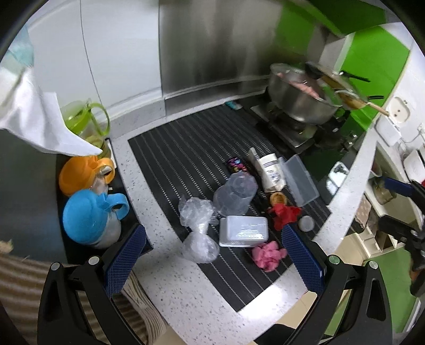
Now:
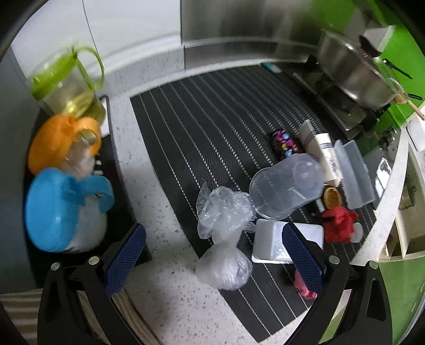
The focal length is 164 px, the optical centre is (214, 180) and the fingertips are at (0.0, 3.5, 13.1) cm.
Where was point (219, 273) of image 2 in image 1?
[196, 250]
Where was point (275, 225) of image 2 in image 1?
[228, 218]
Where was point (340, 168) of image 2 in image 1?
[284, 177]
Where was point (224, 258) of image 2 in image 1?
[198, 241]
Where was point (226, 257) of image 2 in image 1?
[200, 241]
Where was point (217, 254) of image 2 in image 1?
[194, 239]
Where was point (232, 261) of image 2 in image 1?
[204, 243]
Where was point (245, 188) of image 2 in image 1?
[210, 197]
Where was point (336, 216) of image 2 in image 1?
[276, 210]
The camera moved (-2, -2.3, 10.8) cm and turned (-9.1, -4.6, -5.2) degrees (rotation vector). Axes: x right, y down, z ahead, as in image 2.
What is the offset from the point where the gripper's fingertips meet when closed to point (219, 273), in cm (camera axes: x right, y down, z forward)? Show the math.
Match in image 1: (196, 250)
Lens distortion: too large to triangulate
Estimated depth ≈ 13.7 cm
Right of the camera ≈ 0.5 cm
Down from the camera ≈ 8.8 cm
Offset = (right, down, depth) − fingertips = (0.5, 8.8, 13.7) − (0.0, 3.5, 13.1) = (0.5, 5.3, 0.6) cm
Would closing now pinch that exact spot? no
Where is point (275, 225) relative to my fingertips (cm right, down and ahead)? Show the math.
Match in image 1: (228, 218)
Lens distortion: too large to triangulate
Estimated depth ≈ 14.8 cm
Right of the camera ≈ 6.0 cm
Down from the camera ≈ 4.5 cm
Offset = (right, down, depth) − fingertips = (6.0, 4.5, 14.8) − (0.0, 3.5, 13.1) = (6.0, 1.0, 1.7) cm
Would closing now pinch that exact spot? no
